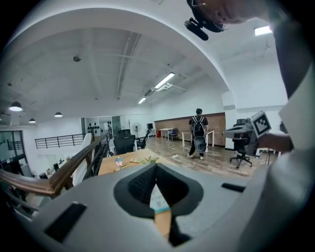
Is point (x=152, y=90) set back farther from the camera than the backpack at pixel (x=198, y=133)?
yes
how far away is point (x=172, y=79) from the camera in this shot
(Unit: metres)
Estimated at 3.248 metres.
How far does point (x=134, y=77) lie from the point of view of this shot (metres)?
It's 2.937 metres away.
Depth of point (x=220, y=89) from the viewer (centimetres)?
It's about 224.1 centimetres away.
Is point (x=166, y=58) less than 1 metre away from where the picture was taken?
no
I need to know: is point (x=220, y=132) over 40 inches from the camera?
yes
